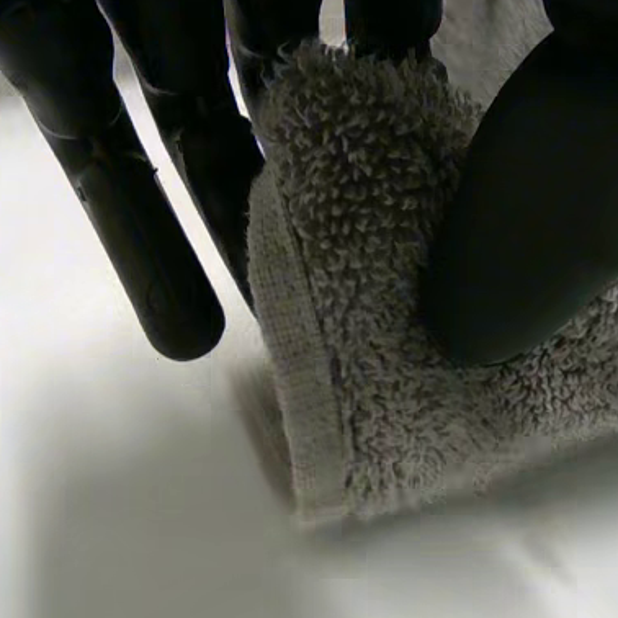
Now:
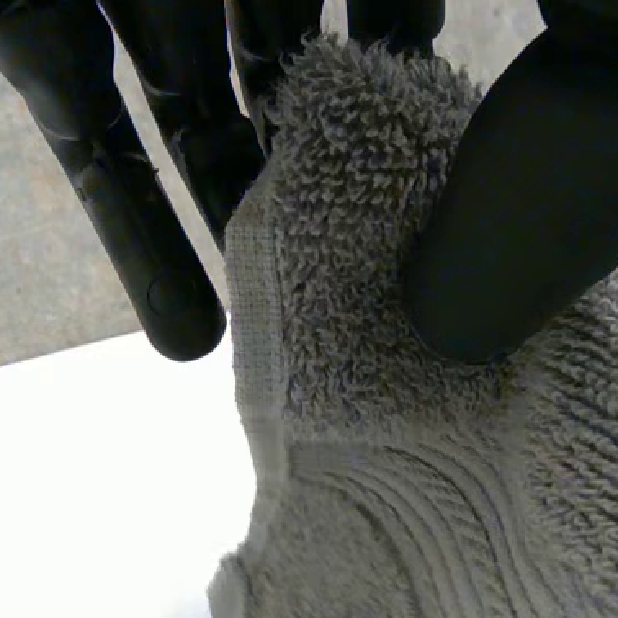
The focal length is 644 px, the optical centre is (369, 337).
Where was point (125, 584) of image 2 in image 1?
out of view
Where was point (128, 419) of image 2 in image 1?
out of view
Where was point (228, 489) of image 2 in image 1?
out of view
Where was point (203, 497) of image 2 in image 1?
out of view
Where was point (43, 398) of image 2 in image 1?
out of view
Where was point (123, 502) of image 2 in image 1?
out of view
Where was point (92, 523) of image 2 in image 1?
out of view
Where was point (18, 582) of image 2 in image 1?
out of view
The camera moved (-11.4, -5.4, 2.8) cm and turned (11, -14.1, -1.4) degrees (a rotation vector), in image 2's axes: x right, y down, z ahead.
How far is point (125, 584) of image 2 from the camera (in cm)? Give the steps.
Same point in image 1: out of view, so can't triangulate
Estimated depth: about 27.6 cm
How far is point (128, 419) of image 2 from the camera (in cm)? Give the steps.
Same point in image 1: out of view, so can't triangulate
Estimated depth: about 44.6 cm
